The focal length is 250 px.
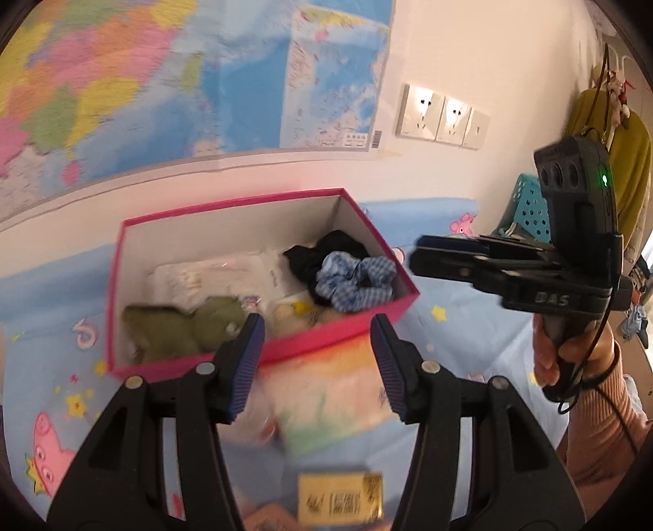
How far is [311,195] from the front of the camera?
1.013 feet

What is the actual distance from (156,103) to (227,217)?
16.1 centimetres

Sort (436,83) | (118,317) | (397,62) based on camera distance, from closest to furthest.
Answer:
(118,317), (397,62), (436,83)

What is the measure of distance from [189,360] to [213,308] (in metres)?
0.073

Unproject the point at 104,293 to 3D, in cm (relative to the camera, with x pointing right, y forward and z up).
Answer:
(-29.7, 25.6, -5.2)

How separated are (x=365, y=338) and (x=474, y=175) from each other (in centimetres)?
48.3

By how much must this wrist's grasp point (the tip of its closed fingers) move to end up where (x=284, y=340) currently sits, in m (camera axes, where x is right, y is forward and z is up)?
(-0.023, 0.043, -0.026)

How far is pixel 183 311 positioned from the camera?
20.5 cm

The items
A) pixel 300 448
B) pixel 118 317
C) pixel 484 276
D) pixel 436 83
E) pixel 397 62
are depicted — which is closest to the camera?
pixel 484 276

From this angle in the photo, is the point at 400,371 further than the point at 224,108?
No

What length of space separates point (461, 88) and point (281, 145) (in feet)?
1.087

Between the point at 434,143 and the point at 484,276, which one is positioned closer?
the point at 484,276

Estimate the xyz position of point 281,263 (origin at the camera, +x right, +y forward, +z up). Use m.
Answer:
(-0.046, 0.333, -0.009)

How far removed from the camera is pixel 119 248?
20.1 cm

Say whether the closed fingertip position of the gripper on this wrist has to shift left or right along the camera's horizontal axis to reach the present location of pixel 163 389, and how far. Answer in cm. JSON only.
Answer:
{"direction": "left", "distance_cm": 5.2}

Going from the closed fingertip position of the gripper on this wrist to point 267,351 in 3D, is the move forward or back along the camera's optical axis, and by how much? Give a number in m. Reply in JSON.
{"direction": "forward", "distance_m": 0.046}

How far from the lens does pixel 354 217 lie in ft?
1.015

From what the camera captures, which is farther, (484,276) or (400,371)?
(484,276)

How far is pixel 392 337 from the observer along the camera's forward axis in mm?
95

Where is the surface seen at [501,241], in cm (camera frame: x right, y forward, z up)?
(15.0, 16.3, 1.2)

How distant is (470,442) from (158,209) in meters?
0.470

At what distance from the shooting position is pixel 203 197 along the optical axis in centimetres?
29.1

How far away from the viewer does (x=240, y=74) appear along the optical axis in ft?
0.673

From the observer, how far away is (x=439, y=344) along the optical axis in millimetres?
283

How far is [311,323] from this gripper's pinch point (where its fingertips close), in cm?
11.6

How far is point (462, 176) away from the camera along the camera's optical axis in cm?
46.1

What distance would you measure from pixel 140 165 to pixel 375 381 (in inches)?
12.99
